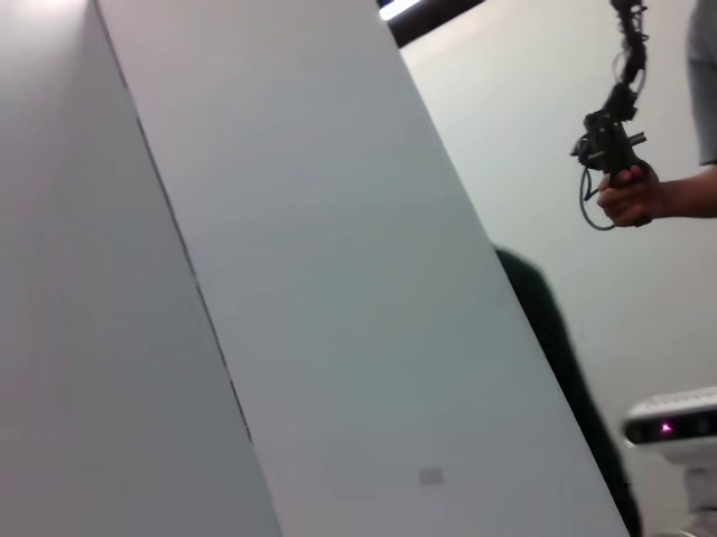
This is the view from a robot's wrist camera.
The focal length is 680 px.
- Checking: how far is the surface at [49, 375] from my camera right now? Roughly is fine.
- About 27 inches from the camera.
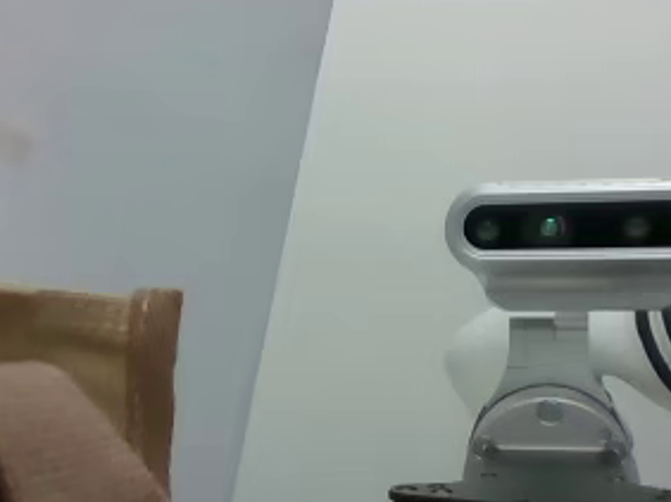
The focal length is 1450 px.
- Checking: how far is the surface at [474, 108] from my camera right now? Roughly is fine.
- About 91 inches from the camera.
